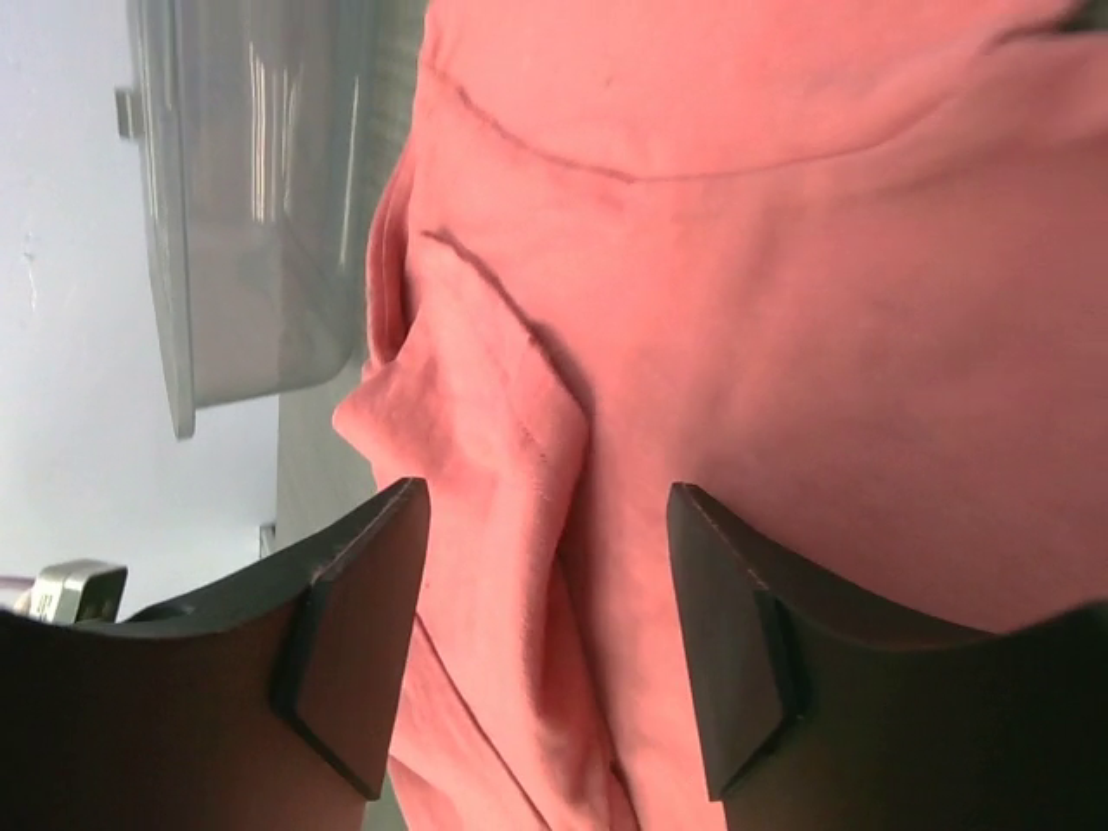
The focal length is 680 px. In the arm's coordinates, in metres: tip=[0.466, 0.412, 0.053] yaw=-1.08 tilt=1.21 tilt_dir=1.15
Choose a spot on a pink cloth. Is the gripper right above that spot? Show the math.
Pink cloth: pixel (767, 251)
Spot straight below the gripper: (644, 487)
Gap right in the picture: about 0.039 m
Gap up in the picture: about 0.050 m
Picture right, in the arm's axes = (cos(yaw), sin(yaw)) = (cos(-1.08), sin(-1.08)) = (0.471, -0.882)
Picture up, in the arm's axes = (-sin(yaw), cos(yaw)) = (0.882, 0.471)
Move = gap right * picture right + gap up * picture up = 0.039 * (0.471, -0.882) + 0.050 * (0.882, 0.471) = (0.062, -0.011) m
Goal = tip + move = (0.466, 0.412) + (0.062, -0.011) = (0.528, 0.401) m
Length of the move = sqrt(0.062^2 + (-0.011)^2) = 0.063 m
Lined up (within 0.02 m)? 0.063 >= 0.02, so no
